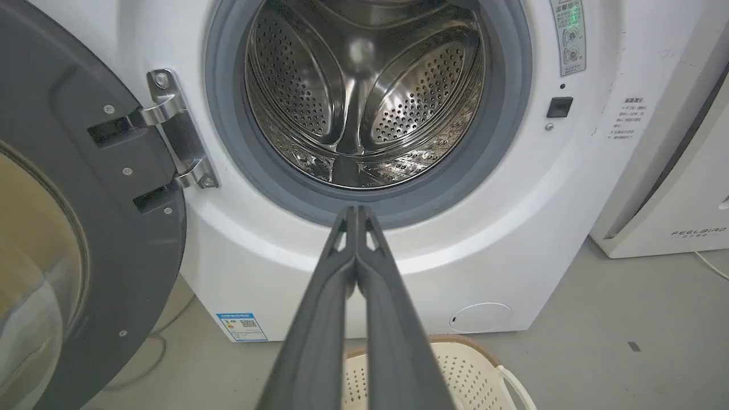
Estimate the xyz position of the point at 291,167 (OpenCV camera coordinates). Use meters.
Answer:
(-0.110, -0.048, 0.443)

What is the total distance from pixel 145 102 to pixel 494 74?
0.367m

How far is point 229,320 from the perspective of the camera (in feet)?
1.708

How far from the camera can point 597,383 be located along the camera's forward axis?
1.640ft

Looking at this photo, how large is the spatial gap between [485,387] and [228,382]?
18.57 inches

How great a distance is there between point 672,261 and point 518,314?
1.804ft

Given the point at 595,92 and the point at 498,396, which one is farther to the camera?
the point at 498,396

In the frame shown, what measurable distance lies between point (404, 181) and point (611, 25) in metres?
0.298

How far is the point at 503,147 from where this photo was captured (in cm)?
32.5

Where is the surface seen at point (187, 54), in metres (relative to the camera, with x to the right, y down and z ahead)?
(-0.169, -0.139, 0.268)

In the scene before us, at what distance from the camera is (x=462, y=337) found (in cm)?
43.0

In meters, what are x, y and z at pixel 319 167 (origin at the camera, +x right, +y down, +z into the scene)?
(-0.072, -0.051, 0.475)

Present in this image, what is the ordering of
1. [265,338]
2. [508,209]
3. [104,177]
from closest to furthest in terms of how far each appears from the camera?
[104,177] → [508,209] → [265,338]

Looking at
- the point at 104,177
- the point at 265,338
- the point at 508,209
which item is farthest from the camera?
the point at 265,338

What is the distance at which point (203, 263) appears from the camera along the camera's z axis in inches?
16.53

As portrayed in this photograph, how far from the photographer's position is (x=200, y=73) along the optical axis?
279 millimetres

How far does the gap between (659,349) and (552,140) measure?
580 mm

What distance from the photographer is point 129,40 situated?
0.249 meters

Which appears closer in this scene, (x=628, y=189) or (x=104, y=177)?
(x=104, y=177)

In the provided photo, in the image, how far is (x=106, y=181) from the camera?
25.0cm

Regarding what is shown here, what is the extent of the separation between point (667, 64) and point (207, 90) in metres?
0.455

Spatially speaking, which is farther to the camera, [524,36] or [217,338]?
[217,338]

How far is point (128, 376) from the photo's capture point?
1.832 ft
